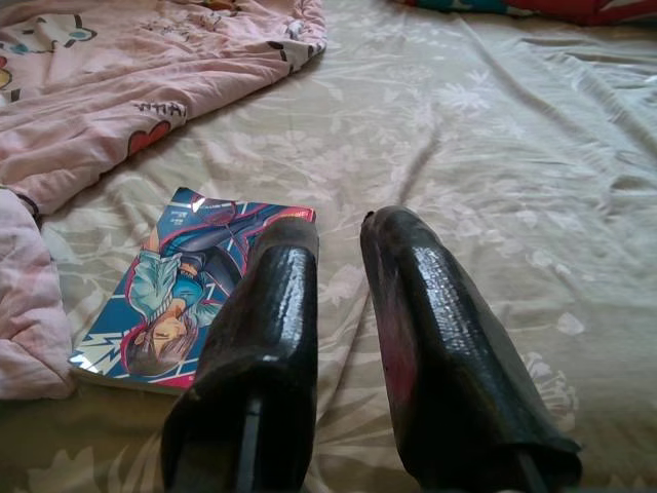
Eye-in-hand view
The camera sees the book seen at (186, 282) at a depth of 352 millimeters.
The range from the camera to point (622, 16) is 885 millimeters.
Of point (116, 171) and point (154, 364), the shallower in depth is point (154, 364).
